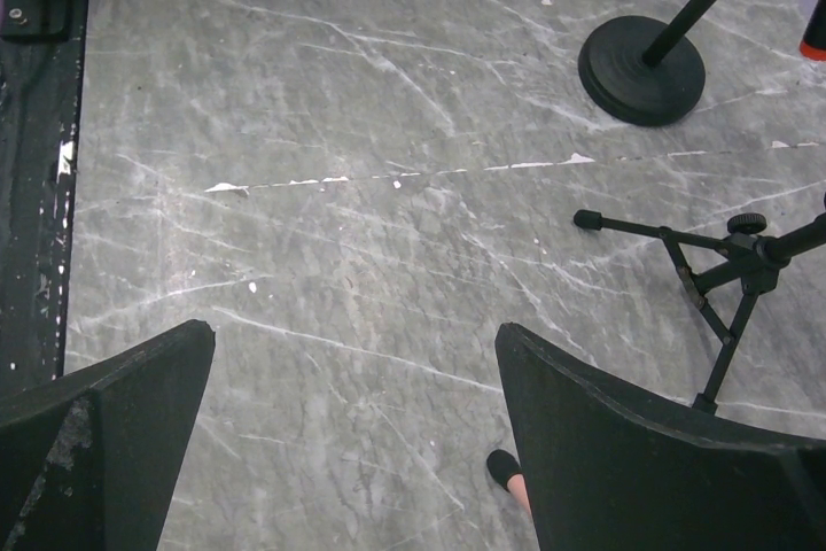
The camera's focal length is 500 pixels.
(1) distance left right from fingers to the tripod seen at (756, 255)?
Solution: Best guess: 0.25 meters right.
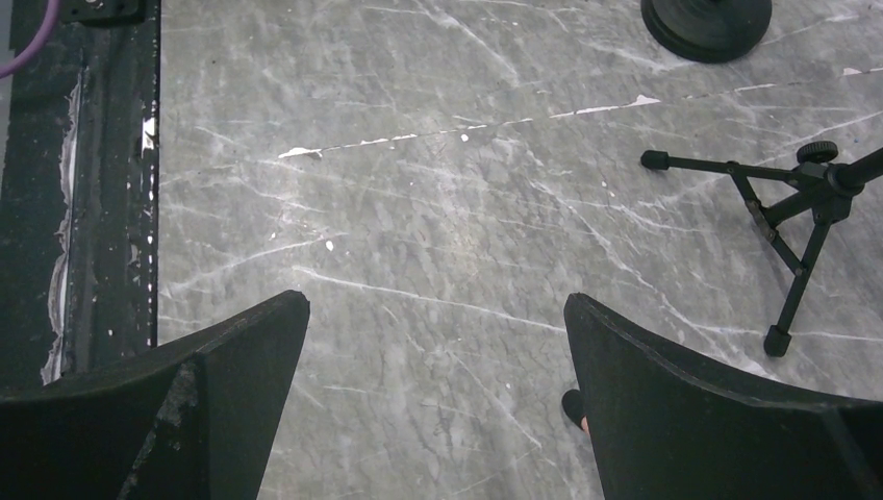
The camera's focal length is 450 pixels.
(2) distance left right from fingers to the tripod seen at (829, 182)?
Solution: Best guess: 0.24 meters right.
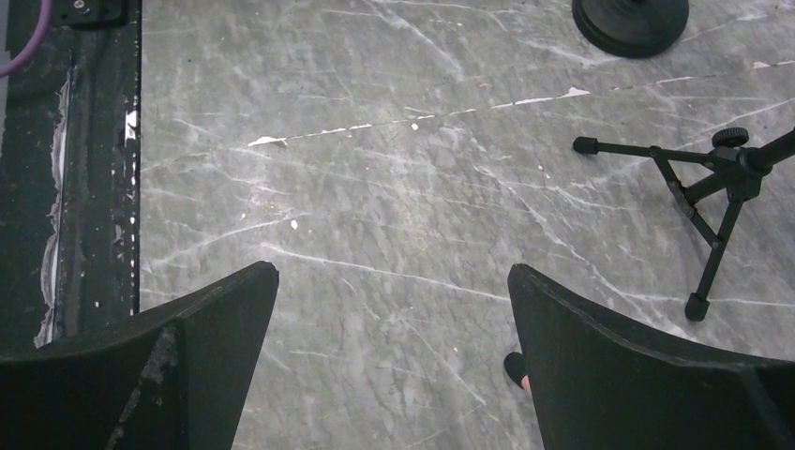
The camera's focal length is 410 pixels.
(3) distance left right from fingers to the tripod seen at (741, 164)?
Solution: Best guess: 0.24 meters right.
